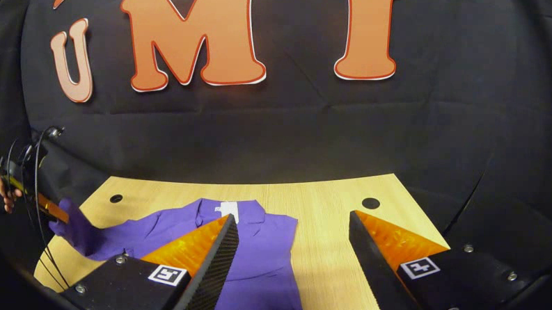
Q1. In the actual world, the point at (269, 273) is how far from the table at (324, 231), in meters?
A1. 0.188 m

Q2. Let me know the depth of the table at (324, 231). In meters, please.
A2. 0.515 m

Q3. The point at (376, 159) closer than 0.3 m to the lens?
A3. no

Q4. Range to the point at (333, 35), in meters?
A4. 0.393 m

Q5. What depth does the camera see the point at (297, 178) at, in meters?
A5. 0.700 m

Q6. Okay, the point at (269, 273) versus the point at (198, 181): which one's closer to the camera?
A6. the point at (269, 273)

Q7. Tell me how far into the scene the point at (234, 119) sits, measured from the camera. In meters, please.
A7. 0.540 m

